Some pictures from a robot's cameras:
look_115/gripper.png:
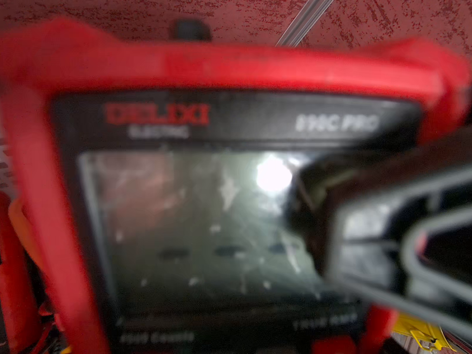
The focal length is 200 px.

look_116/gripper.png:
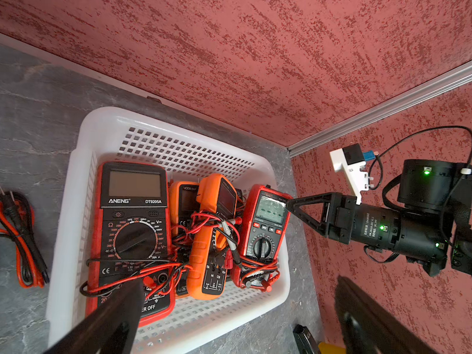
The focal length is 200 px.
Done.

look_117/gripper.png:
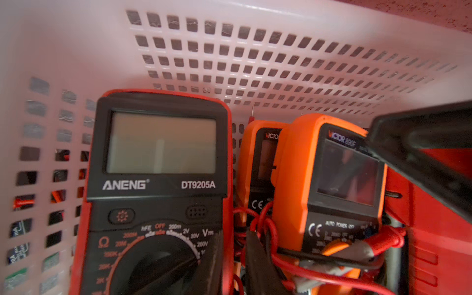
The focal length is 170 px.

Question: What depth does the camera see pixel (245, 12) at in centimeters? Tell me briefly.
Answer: The image puts pixel (245, 12) at a depth of 9.3 centimeters.

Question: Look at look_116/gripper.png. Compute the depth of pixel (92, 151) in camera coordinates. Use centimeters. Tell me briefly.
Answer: Pixel (92, 151) sits 21.6 centimeters from the camera.

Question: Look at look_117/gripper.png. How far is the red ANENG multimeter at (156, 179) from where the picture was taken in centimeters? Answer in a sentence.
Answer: From the look of it, the red ANENG multimeter at (156, 179) is 9.6 centimeters from the camera.

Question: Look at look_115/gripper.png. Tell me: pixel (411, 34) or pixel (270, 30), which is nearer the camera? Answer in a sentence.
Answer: Comparing pixel (411, 34) with pixel (270, 30), the nearer to the camera is pixel (411, 34).

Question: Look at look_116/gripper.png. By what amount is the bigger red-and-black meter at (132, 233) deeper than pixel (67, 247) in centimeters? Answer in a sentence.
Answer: Taking pixel (67, 247) as the reference, the bigger red-and-black meter at (132, 233) is farther away by 6.3 centimeters.

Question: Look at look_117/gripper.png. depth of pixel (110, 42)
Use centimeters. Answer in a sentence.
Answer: Relative to the camera, pixel (110, 42) sits at a depth of 10.5 centimeters.

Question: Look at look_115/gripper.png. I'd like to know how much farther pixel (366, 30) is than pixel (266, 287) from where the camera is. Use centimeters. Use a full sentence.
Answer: The depth of pixel (366, 30) minus the depth of pixel (266, 287) comes out to 35.4 centimeters.

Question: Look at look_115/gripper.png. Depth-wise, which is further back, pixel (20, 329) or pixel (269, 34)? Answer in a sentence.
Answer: Of pixel (20, 329) and pixel (269, 34), the one with the larger depth is pixel (269, 34).

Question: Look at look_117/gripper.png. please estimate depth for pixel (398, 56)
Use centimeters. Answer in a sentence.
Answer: Relative to the camera, pixel (398, 56) sits at a depth of 12.1 centimeters.

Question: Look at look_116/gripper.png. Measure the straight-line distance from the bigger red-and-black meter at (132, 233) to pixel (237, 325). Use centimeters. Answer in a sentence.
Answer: The distance from the bigger red-and-black meter at (132, 233) to pixel (237, 325) is 18.5 centimeters.

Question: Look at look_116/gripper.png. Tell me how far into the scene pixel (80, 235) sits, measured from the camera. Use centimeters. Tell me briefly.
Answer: From the lens, pixel (80, 235) is about 19.2 centimeters away.

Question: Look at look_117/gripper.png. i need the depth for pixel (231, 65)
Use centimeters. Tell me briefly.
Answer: Pixel (231, 65) lies at roughly 12.7 centimeters from the camera.

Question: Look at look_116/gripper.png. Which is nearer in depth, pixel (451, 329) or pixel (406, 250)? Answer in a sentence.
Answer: Of pixel (451, 329) and pixel (406, 250), the one in front from the camera's view is pixel (406, 250).

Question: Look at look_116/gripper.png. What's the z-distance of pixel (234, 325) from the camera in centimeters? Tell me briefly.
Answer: The camera sees pixel (234, 325) at a depth of 27.3 centimeters.

